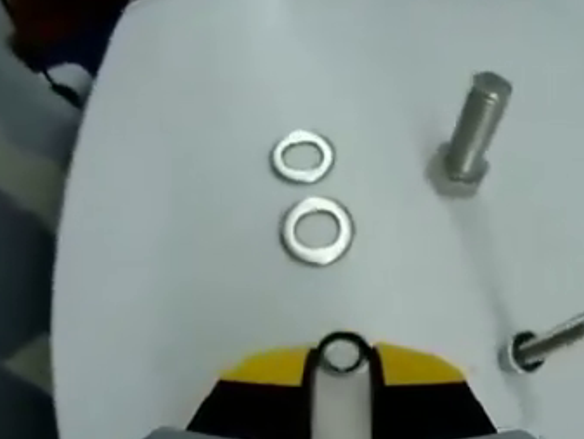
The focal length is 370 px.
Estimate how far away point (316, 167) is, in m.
0.202
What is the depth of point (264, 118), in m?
0.224
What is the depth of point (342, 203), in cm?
18.8
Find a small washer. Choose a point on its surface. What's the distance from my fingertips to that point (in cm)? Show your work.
Where the fingertips would meet: at (340, 355), depth ≈ 12.5 cm
Small washer: at (304, 177), depth ≈ 19.6 cm
Forward = object depth - fingertip depth = 19.6 - 12.5 = 7.1 cm
Right of the fingertips ≈ -1.8 cm
Down from the fingertips ≈ -6.7 cm
Total distance = sqrt(forward^2 + right^2 + down^2) = sqrt(7.1^2 + (-1.8)^2 + (-6.7)^2) = 9.9 cm
